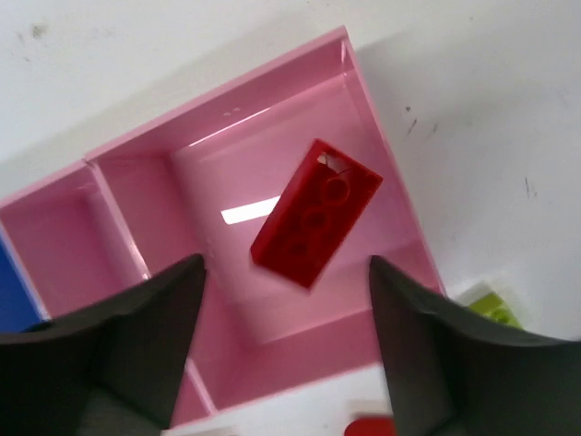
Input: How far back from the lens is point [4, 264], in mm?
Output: 282 mm
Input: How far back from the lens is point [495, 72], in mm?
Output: 222 mm
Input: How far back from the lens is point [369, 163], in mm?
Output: 240 mm
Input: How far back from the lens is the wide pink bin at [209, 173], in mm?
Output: 259 mm
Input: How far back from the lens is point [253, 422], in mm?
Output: 296 mm
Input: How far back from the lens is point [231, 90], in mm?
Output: 175 mm
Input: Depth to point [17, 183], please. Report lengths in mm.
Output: 286 mm
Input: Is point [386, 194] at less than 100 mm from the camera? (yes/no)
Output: no
